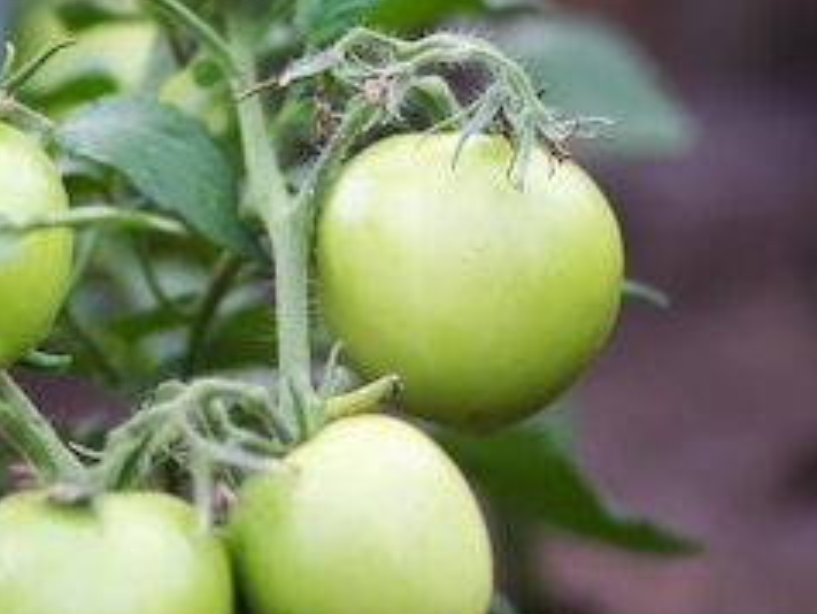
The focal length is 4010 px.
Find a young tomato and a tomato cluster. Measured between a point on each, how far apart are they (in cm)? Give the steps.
Young tomato: at (467, 274), depth ≈ 79.6 cm
Tomato cluster: at (322, 508), depth ≈ 75.6 cm
Gap across the image ≈ 5.4 cm
Depth gap = 79.6 − 75.6 = 4.0 cm
Total distance = √(gap across the image² + depth gap²) = √(5.4² + 4.0²) = 6.7 cm
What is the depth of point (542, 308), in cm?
80.2
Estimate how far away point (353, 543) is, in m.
0.76
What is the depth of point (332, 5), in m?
0.84
